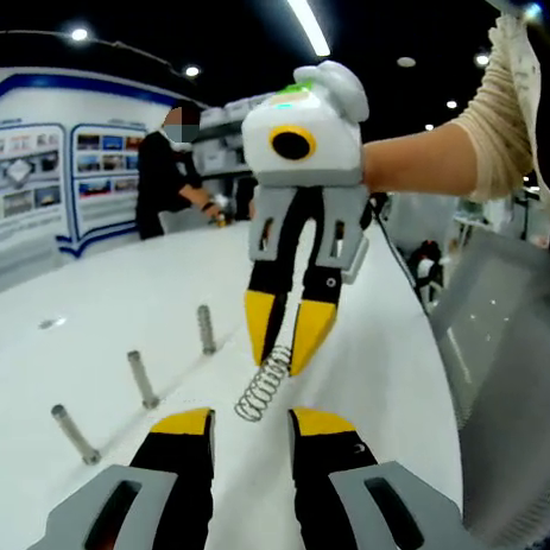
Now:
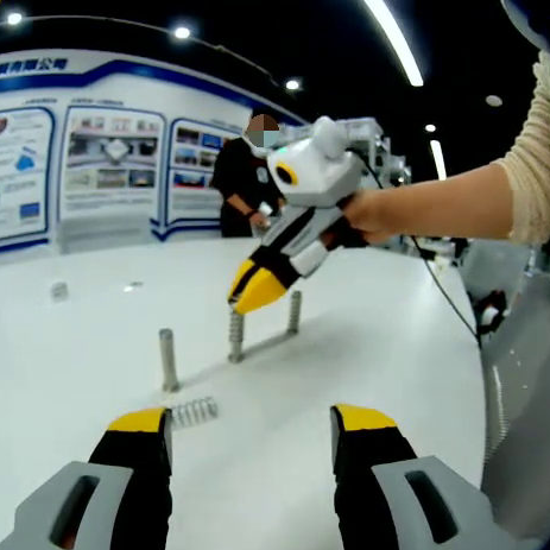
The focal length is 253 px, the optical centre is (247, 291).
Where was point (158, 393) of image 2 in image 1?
[83, 466]
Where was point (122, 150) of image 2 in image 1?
[25, 170]
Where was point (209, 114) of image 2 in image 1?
[108, 115]
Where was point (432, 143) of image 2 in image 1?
hidden
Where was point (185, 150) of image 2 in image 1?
[87, 157]
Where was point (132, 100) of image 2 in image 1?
[30, 114]
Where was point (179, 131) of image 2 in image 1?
[80, 138]
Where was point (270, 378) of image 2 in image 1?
hidden
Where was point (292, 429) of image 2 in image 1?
[235, 483]
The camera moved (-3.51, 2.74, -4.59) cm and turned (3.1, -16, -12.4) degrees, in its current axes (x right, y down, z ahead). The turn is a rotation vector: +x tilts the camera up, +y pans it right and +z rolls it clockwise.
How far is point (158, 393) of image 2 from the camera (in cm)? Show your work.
Match in image 1: (83, 466)
Lens distortion: too large to triangulate
Depth by eye ~ 20.0 cm
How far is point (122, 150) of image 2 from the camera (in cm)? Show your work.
Match in image 1: (25, 170)
Lens distortion: too large to triangulate
Depth by eye ~ 172.2 cm
